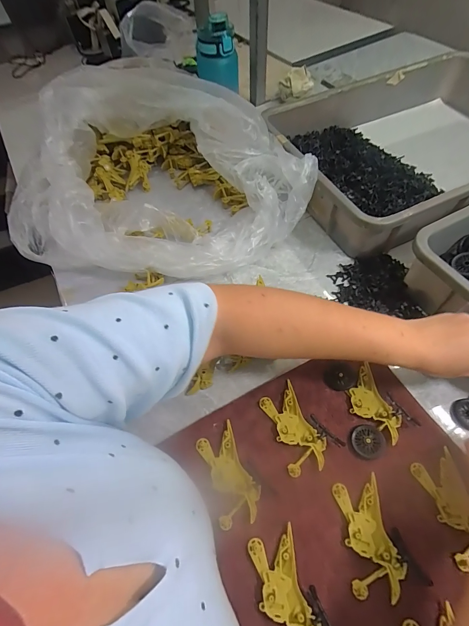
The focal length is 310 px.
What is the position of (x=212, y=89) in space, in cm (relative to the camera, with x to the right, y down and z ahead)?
(-3.9, -38.9, 55.4)

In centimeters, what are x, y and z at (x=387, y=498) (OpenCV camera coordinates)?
(16.8, 20.4, 34.1)

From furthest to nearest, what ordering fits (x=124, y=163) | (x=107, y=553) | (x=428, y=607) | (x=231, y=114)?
(x=124, y=163), (x=231, y=114), (x=428, y=607), (x=107, y=553)

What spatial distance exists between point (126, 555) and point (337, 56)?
4.342 feet

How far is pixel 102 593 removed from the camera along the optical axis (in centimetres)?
18.9

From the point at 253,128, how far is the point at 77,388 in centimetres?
50.5

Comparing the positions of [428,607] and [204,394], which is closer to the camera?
[428,607]

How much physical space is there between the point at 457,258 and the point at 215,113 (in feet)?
1.528

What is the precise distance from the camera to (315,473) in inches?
14.26

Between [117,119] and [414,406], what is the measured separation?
2.439 ft

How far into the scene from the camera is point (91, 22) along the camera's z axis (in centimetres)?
123.5

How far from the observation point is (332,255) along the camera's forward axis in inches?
21.50

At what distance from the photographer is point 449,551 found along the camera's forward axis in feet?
1.025

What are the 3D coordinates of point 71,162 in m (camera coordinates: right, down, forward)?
(-0.313, -0.288, 0.604)

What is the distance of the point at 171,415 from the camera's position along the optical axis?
415 mm

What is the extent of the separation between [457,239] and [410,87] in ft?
1.527

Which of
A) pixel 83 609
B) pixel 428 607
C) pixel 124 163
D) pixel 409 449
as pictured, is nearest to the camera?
pixel 83 609

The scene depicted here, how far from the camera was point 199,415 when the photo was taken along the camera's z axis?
415 millimetres

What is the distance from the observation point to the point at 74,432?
23.0 cm

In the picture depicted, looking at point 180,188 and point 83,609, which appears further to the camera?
point 180,188

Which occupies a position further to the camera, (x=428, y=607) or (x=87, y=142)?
(x=87, y=142)

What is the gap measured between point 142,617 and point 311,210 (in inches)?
22.83

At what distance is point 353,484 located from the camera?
13.86 inches
